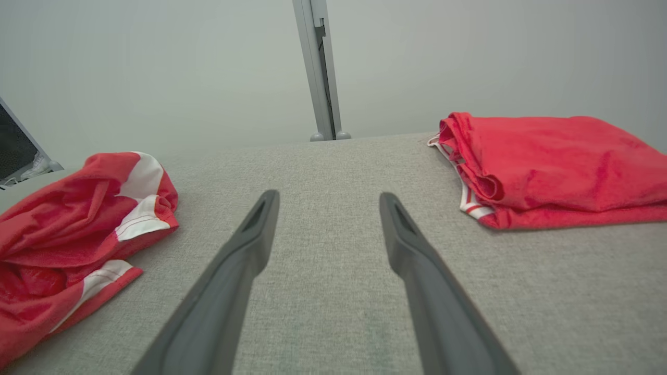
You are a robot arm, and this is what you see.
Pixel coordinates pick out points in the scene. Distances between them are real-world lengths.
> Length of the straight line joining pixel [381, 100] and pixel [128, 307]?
The distance from pixel [381, 100] to pixel [128, 307] is 59.1 cm.
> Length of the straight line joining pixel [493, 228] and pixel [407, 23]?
The distance from pixel [493, 228] to pixel [407, 23] is 48.4 cm.
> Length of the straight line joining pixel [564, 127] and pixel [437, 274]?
The distance from pixel [564, 127] to pixel [437, 274] is 30.9 cm.
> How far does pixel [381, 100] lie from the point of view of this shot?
The depth of pixel [381, 100] is 61.9 cm.
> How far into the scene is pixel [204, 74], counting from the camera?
The distance between the lens and pixel [204, 74] is 62.3 cm.
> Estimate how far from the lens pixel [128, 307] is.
The scene depth at pixel [128, 307] is 18.6 cm.
